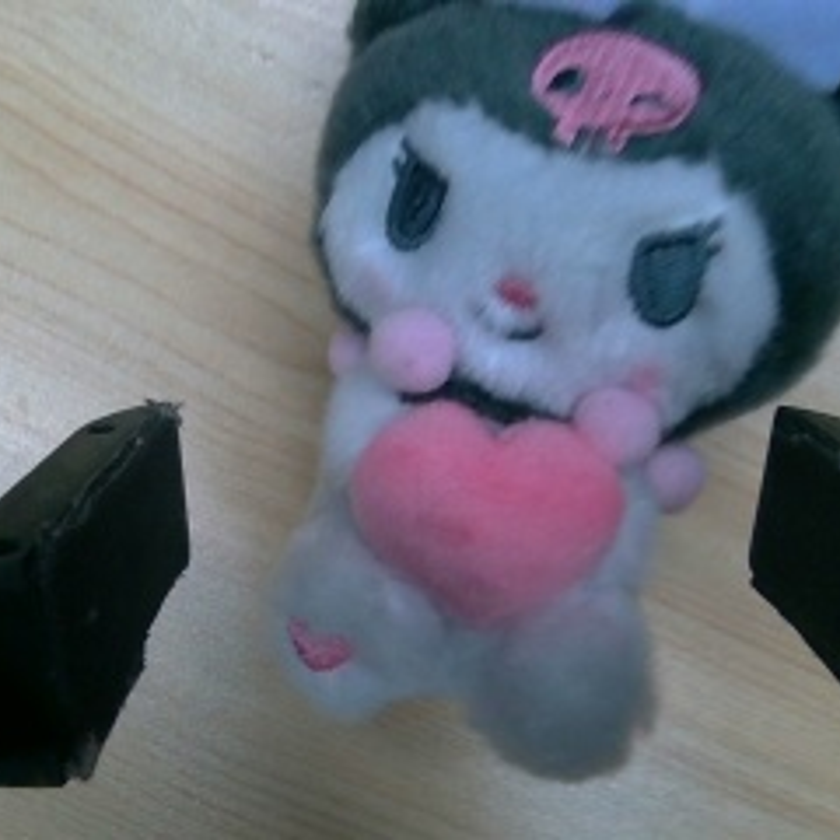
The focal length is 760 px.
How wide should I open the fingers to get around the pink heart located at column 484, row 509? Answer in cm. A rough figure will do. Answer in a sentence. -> The real-world width of the pink heart located at column 484, row 509 is close to 3 cm.
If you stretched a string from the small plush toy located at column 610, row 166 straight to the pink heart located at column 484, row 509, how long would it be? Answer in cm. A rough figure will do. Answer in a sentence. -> From the small plush toy located at column 610, row 166 to the pink heart located at column 484, row 509 it is 4 cm.
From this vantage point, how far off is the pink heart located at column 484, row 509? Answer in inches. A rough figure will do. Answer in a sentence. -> The depth of the pink heart located at column 484, row 509 is 3 in.
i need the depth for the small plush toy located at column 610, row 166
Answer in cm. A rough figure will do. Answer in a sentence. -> The small plush toy located at column 610, row 166 sits 8 cm from the camera.
